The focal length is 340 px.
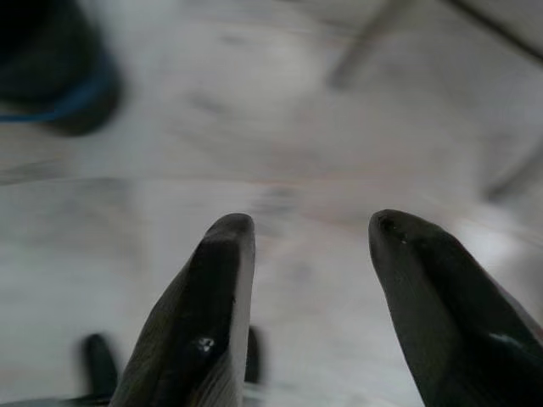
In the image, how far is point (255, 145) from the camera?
774mm

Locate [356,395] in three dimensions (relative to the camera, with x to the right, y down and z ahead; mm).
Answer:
(168, 379, 655)

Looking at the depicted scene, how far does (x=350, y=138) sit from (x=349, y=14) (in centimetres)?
30.6

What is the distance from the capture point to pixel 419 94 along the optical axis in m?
0.801

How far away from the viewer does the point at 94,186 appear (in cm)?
78.4

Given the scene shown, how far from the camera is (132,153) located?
0.783 m

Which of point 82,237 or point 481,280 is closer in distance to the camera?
point 481,280

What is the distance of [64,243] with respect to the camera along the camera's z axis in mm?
769

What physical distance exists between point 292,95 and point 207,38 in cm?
24.1

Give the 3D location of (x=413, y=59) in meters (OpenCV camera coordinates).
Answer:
(0.343, -0.329, 0.812)

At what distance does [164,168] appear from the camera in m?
0.775

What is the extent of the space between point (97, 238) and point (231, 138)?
0.374 m

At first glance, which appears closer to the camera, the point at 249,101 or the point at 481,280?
the point at 481,280

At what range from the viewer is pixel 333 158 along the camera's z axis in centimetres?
77.5

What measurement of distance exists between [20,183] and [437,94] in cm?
99.0

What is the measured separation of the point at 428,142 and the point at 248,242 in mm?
808

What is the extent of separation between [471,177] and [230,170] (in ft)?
1.799

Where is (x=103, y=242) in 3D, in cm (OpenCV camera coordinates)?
(-37.1, 10.0, 76.5)

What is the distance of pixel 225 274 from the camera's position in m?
0.063

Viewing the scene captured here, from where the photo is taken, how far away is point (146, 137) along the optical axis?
78.3 centimetres
